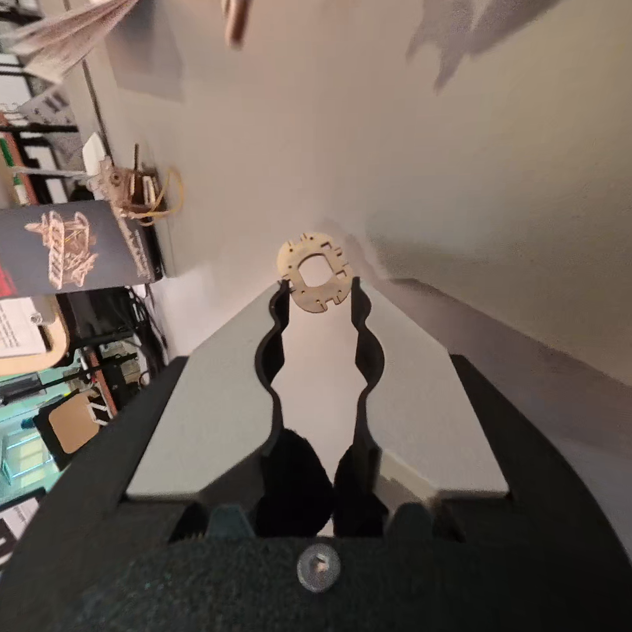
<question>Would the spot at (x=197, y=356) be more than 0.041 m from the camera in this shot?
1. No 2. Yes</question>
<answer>2. Yes</answer>
